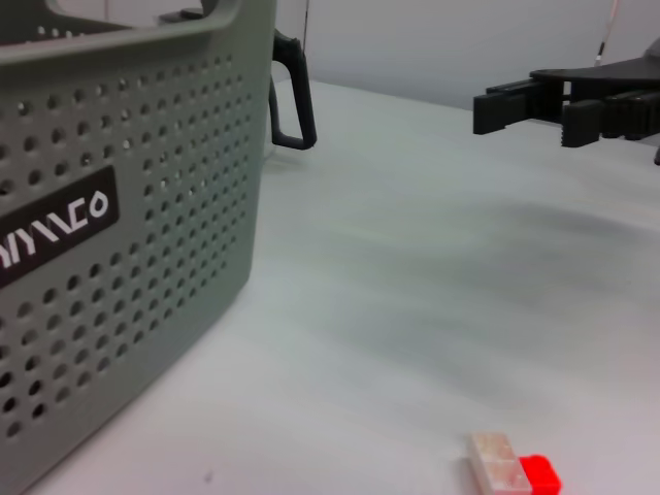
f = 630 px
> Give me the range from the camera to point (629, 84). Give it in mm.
307 millimeters
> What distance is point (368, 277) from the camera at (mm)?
403 millimeters
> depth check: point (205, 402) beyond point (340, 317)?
No
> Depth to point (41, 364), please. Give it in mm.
209 millimeters
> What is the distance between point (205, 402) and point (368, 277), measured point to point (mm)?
152 millimeters
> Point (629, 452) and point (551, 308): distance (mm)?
119 millimeters
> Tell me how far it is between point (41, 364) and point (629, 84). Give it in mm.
286 millimeters
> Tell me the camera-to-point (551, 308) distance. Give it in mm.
391 millimeters
